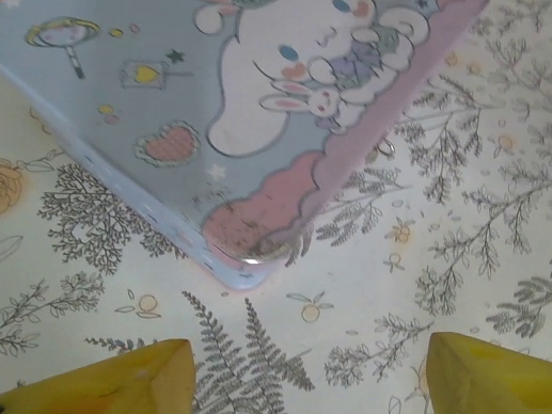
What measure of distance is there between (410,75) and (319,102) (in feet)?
0.133

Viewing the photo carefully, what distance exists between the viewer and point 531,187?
0.771 feet

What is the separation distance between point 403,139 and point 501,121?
70 millimetres

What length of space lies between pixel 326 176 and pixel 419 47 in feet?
0.238

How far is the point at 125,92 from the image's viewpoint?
0.453 feet

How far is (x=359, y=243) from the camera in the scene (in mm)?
210

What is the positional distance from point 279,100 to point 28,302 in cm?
13.7

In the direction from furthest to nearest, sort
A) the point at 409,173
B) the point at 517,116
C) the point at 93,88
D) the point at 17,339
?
the point at 517,116, the point at 409,173, the point at 17,339, the point at 93,88

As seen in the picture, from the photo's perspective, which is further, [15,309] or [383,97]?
[15,309]

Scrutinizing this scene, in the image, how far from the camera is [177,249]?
0.198 metres

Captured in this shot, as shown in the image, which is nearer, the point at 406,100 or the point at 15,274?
the point at 406,100

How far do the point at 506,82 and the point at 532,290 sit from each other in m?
0.136

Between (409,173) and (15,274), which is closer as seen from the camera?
(15,274)

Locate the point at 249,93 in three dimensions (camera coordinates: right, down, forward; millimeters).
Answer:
(-9, -39, 145)

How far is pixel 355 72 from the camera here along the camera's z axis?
0.155 m

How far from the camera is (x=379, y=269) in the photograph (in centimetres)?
20.6

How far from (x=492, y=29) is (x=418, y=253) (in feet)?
0.587

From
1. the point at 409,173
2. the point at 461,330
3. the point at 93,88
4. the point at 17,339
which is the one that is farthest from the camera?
the point at 409,173

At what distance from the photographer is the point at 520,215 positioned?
22.8 centimetres

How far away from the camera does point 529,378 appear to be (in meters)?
0.068

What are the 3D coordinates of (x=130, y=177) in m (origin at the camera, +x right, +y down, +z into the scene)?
(-0.044, -0.009, 0.128)

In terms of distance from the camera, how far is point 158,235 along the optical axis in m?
0.199

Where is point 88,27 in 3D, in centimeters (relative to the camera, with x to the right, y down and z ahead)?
(-6.4, -6.1, 14.5)
